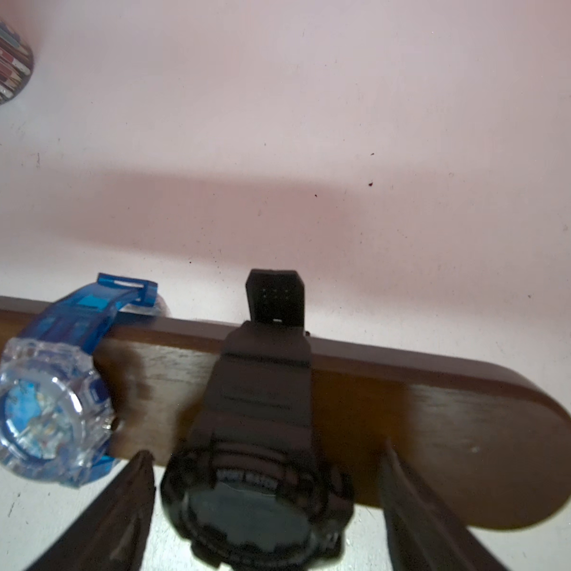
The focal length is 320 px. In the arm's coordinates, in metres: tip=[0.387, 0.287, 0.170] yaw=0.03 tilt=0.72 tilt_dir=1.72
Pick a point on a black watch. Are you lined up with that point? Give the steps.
Black watch: at (253, 505)
Going straight down, the gripper lands at: (271, 467)
Error right in the image: about -0.002 m
Error up in the image: about -0.004 m
Image right, in the arm's axes = (cos(yaw), sin(yaw)) = (cos(0.03), sin(0.03)) = (1.000, 0.030)
Image up, in the arm's axes = (-sin(yaw), cos(yaw)) = (-0.030, 1.000)
Move = error right * image right + error up * image up = -0.002 * (1.000, 0.030) + (-0.004) * (-0.030, 1.000) = (-0.002, -0.004) m
Goal = tip + move = (0.387, 0.287) + (-0.002, -0.004) = (0.385, 0.283) m
Distance to move = sqrt((-0.002)^2 + (-0.004)^2) = 0.004 m
Lined up (within 0.02 m)? 0.004 < 0.02, so yes
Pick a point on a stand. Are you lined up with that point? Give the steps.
Stand: at (446, 419)
Going straight down, the gripper lands at: (271, 467)
Error right in the image: about 0.050 m
Error up in the image: about 0.013 m
Image right, in the arm's axes = (cos(yaw), sin(yaw)) = (cos(0.03), sin(0.03)) = (1.000, 0.030)
Image up, in the arm's axes = (-sin(yaw), cos(yaw)) = (-0.030, 1.000)
Move = error right * image right + error up * image up = 0.050 * (1.000, 0.030) + 0.013 * (-0.030, 1.000) = (0.050, 0.014) m
Goal = tip + move = (0.387, 0.287) + (0.050, 0.014) = (0.437, 0.301) m
Distance to move = sqrt(0.050^2 + 0.014^2) = 0.052 m
Lined up (within 0.02 m)? 0.052 >= 0.02, so no
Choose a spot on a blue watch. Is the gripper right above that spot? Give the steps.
Blue watch: at (45, 419)
Going straight down, the gripper lands at: (271, 467)
Error right in the image: about -0.065 m
Error up in the image: about 0.012 m
Image right, in the arm's axes = (cos(yaw), sin(yaw)) = (cos(0.03), sin(0.03)) = (1.000, 0.030)
Image up, in the arm's axes = (-sin(yaw), cos(yaw)) = (-0.030, 1.000)
Move = error right * image right + error up * image up = -0.065 * (1.000, 0.030) + 0.012 * (-0.030, 1.000) = (-0.065, 0.010) m
Goal = tip + move = (0.387, 0.287) + (-0.065, 0.010) = (0.322, 0.297) m
Distance to move = sqrt((-0.065)^2 + 0.010^2) = 0.066 m
Lined up (within 0.02 m)? 0.066 >= 0.02, so no
